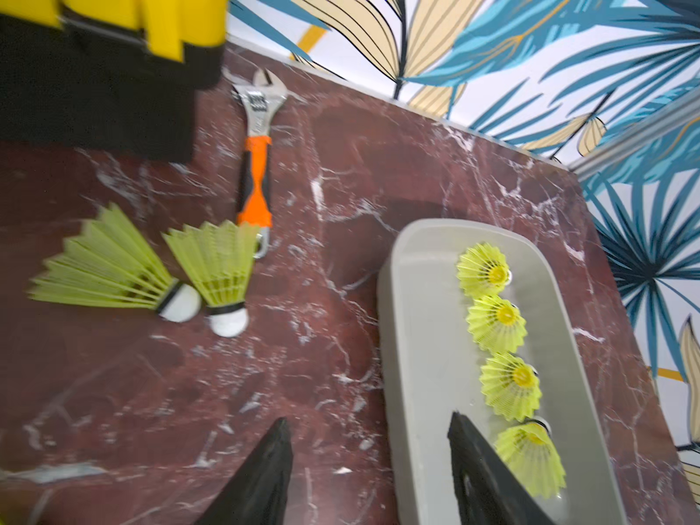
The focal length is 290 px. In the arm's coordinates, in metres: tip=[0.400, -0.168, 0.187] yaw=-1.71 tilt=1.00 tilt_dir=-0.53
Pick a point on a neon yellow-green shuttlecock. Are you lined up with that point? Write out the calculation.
Neon yellow-green shuttlecock: pixel (483, 274)
Spot straight below the gripper: (259, 412)
Gap right in the picture ≈ 0.244 m
Gap up in the picture ≈ 0.143 m
Picture right, in the arm's axes = (cos(yaw), sin(yaw)) = (cos(-1.71), sin(-1.71)) = (-0.139, -0.990)
Picture up, in the arm's axes = (-sin(yaw), cos(yaw)) = (0.990, -0.139)
Move = gap right * picture right + gap up * picture up = 0.244 * (-0.139, -0.990) + 0.143 * (0.990, -0.139) = (0.108, -0.261) m
New position = tip + move = (0.400, -0.168) + (0.108, -0.261) = (0.508, -0.429) m
Distance to move = sqrt(0.108^2 + (-0.261)^2) = 0.282 m
Lined up (within 0.02 m)? 0.282 >= 0.02, so no
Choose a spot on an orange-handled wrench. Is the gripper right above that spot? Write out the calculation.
Orange-handled wrench: pixel (264, 95)
Spot straight below the gripper: (259, 412)
Gap right in the picture ≈ -0.040 m
Gap up in the picture ≈ 0.282 m
Picture right, in the arm's axes = (cos(yaw), sin(yaw)) = (cos(-1.71), sin(-1.71)) = (-0.139, -0.990)
Picture up, in the arm's axes = (-sin(yaw), cos(yaw)) = (0.990, -0.139)
Move = gap right * picture right + gap up * picture up = -0.040 * (-0.139, -0.990) + 0.282 * (0.990, -0.139) = (0.285, 0.000) m
New position = tip + move = (0.400, -0.168) + (0.285, 0.000) = (0.685, -0.168) m
Distance to move = sqrt(0.285^2 + 0.000^2) = 0.285 m
Lined up (within 0.02 m)? 0.285 >= 0.02, so no
